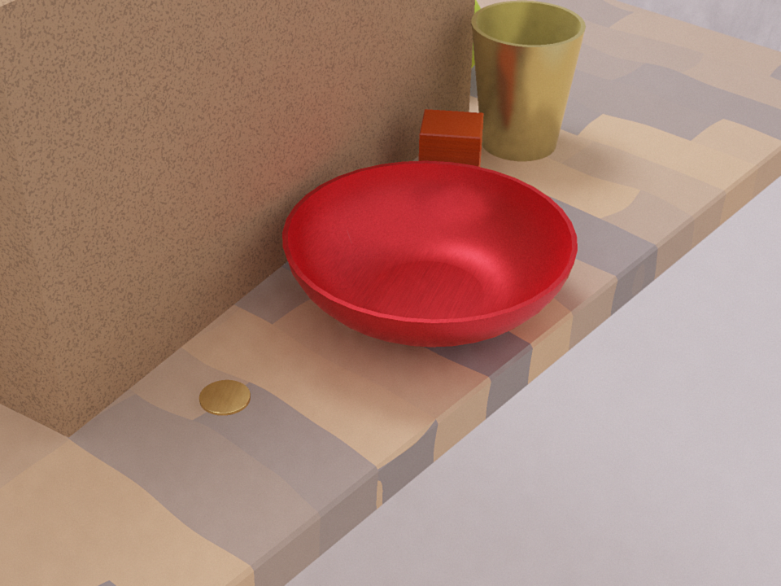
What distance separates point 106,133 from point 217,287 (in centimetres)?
14.1

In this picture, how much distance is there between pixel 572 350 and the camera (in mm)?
2026

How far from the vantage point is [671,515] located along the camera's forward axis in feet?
5.677

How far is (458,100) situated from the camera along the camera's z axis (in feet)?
2.842

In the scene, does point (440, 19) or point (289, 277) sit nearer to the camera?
point (289, 277)

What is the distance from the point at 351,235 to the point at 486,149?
157 millimetres

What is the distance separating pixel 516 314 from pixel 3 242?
0.248 metres

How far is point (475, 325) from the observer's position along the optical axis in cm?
62.4

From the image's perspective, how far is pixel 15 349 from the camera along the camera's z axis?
0.598m

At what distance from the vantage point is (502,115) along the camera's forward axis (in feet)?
2.679

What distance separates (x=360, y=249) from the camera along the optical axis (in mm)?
732

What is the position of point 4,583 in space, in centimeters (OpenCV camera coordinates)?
(-16.5, 12.4, 53.7)

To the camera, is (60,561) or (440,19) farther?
(440,19)

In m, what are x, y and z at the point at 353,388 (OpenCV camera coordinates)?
(-0.019, 0.049, 0.644)

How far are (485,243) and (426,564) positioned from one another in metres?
0.994

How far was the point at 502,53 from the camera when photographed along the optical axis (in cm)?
78.6

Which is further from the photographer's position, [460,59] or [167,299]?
[460,59]
